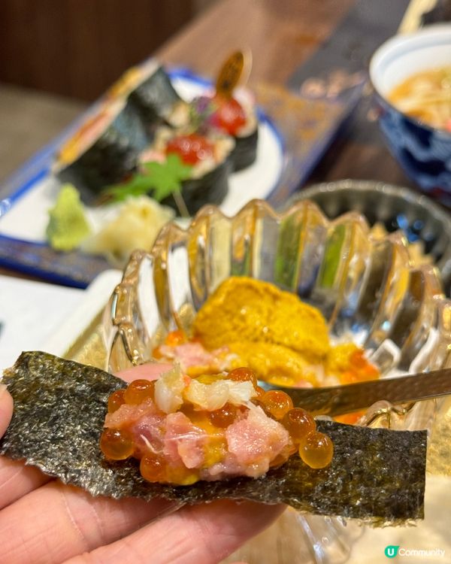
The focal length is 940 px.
(1) Identify the one closer to the camera: point 250,328 or point 196,185.
Solution: point 250,328
(2) What's the z-distance of the decorative garnish at 155,182 from the camera? Roughly is fine. Write numbers in words.
Solution: five hundred three millimetres
(3) camera distance: point 325,352 less than point 161,404?
Solution: no
(4) Taking depth into account, what's the distance between point 161,404 and the decorative garnish at 155,182? Roughly is fine. Write numbers in words.
Solution: two hundred fifty-two millimetres
